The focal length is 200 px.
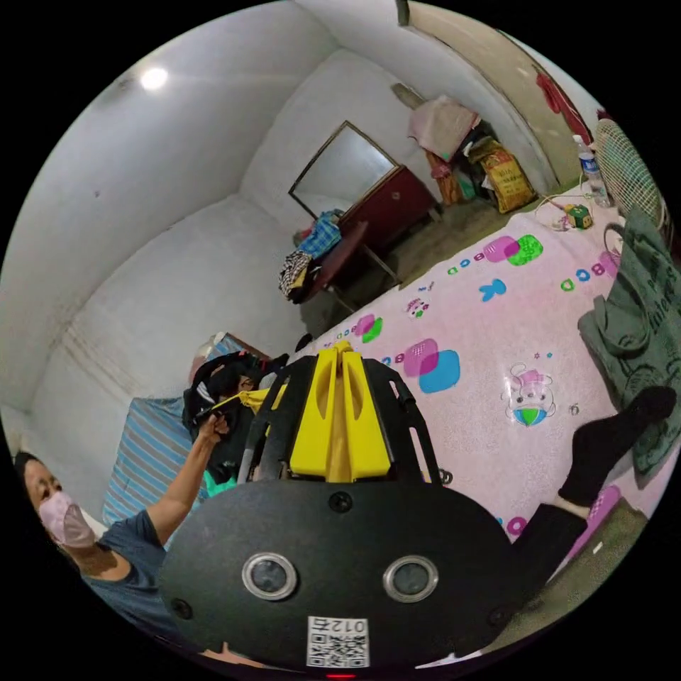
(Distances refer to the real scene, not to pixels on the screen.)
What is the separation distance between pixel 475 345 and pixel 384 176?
118.04 inches

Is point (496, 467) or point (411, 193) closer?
point (496, 467)

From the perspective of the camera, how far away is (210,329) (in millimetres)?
2143

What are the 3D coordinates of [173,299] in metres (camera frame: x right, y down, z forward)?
(-2.081, -0.578, 1.923)

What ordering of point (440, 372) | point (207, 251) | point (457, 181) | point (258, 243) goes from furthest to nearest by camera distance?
point (258, 243), point (207, 251), point (457, 181), point (440, 372)

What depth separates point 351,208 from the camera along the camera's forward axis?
2594 mm

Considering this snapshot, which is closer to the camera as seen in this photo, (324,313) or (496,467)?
(496,467)

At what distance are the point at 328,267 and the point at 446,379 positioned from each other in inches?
75.81

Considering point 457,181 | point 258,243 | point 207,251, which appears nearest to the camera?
point 457,181

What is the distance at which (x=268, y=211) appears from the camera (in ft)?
10.101

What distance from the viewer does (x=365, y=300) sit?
2.680 m

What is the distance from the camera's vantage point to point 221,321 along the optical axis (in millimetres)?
2259

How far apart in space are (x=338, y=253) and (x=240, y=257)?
5.190ft

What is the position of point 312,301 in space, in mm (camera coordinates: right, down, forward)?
(-459, -740, 3203)

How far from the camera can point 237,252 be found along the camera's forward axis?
2629mm

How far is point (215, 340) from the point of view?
5.591 feet

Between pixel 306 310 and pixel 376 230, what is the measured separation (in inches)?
64.47

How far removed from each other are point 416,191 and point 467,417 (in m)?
2.897

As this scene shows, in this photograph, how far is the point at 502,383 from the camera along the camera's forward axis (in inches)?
15.01

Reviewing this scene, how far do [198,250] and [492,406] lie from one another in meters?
3.397

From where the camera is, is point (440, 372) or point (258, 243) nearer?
point (440, 372)

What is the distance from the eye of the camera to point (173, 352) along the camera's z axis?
180.4 cm

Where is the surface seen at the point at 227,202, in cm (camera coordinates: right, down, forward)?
(-203.0, -257.1, 267.7)
